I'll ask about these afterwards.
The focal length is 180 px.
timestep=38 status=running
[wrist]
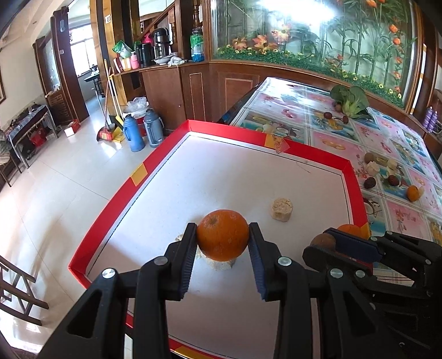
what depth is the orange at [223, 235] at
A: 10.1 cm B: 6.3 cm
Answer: A
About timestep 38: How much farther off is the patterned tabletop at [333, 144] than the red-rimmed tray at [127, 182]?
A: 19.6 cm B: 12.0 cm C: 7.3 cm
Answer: B
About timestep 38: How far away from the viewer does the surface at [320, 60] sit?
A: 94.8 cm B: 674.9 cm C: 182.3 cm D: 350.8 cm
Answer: A
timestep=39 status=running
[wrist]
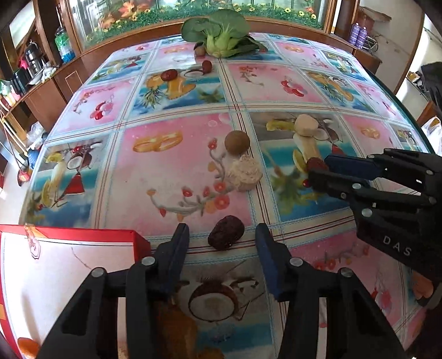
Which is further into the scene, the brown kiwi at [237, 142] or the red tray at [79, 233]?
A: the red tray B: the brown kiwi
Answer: B
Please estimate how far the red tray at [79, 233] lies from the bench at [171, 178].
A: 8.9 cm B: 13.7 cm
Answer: A
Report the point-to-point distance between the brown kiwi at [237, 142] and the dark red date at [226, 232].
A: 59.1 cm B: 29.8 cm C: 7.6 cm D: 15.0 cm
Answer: C
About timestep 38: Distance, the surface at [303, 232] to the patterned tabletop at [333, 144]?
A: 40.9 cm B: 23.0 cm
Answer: B
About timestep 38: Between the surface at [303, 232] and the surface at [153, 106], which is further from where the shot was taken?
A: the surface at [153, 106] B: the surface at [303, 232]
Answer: A
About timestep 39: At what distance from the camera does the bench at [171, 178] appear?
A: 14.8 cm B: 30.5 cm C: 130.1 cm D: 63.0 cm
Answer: A
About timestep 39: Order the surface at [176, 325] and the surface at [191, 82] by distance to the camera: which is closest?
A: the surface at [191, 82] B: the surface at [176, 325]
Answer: B
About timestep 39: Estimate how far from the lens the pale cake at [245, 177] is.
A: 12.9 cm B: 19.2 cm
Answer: A
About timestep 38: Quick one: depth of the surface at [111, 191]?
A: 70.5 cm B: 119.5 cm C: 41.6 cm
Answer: B
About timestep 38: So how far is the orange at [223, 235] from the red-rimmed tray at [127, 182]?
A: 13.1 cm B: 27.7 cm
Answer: A
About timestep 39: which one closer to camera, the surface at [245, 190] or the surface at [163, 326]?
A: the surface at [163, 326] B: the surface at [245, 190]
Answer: A
